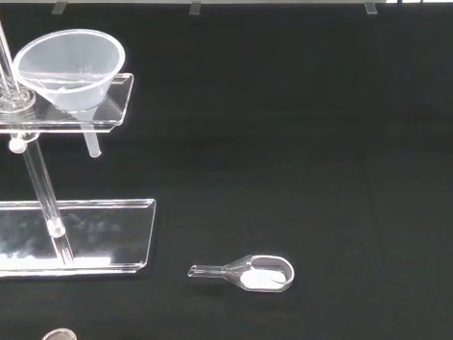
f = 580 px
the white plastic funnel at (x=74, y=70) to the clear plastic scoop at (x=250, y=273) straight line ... 25.9 centimetres
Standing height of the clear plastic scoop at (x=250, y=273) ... 1.6 centimetres
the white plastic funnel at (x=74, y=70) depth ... 53.1 centimetres
